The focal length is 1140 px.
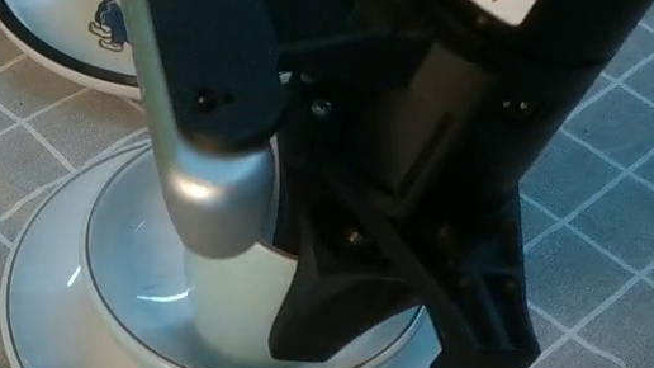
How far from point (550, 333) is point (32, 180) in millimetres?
224

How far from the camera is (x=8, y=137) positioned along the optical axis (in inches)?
19.73

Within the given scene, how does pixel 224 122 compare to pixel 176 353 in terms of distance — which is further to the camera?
pixel 176 353

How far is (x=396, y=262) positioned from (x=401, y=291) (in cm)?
3.9

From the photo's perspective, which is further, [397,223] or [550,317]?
[550,317]

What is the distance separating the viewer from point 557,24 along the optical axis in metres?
0.267

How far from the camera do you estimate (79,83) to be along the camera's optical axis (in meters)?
0.530

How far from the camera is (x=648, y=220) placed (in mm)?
519

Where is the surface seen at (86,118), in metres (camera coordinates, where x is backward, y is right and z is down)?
(-0.514, -0.108, -0.030)

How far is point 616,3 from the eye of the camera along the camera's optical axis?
26.7cm

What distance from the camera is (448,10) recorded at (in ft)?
0.893

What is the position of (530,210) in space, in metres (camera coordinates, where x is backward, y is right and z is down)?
(-0.515, 0.088, 0.012)

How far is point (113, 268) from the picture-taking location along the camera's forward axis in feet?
1.333

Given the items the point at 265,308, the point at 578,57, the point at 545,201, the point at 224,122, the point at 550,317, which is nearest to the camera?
the point at 224,122

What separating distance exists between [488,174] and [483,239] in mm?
18

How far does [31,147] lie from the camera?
0.498m

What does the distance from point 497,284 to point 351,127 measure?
0.055 m

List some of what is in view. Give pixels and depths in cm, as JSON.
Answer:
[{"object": "cup", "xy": [228, 315], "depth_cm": 38.2}]
